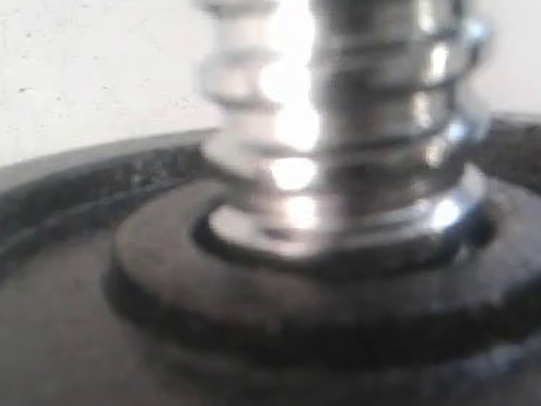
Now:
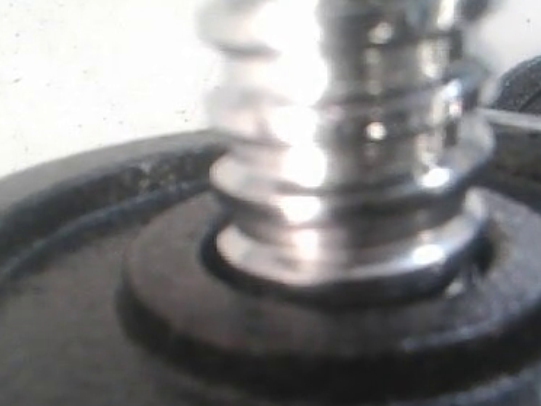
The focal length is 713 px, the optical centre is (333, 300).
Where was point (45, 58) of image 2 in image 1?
[59, 68]
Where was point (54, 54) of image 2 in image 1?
[69, 64]
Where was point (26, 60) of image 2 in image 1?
[36, 67]
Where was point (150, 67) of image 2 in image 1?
[180, 92]
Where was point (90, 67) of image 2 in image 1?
[110, 84]
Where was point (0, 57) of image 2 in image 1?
[5, 60]
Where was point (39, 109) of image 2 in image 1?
[46, 128]
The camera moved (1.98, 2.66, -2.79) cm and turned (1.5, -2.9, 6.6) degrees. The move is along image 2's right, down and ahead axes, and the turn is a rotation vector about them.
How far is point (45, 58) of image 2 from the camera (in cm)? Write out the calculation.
Same point in image 1: (59, 68)
Lens distortion: small
Without the rotation = (59, 68) rotated by (-1.5, 2.9, -6.6) degrees = (79, 123)
Disparity in y = 123 − 58 = 65 px
Pixels from centre = 123 − 300 = -177 px
Depth = (focal length × move down − pixels from centre × move ahead) ÷ disparity = (713 × 2.66 − (-177) × (-2.79)) ÷ 65 = (1896.58 − 493.83) ÷ 65 = 1402.75 ÷ 65 = 21.6 cm
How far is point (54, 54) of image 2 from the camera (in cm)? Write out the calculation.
Same point in image 1: (69, 64)
Lens distortion: small
Without the rotation = (69, 64) rotated by (-1.5, 2.9, -6.6) degrees = (88, 117)
Disparity in y = 117 − 54 = 63 px
Pixels from centre = 117 − 300 = -183 px
Depth = (focal length × move down − pixels from centre × move ahead) ÷ disparity = (713 × 2.66 − (-183) × (-2.79)) ÷ 63 = (1896.58 − 510.57) ÷ 63 = 1386.01 ÷ 63 = 22.0 cm
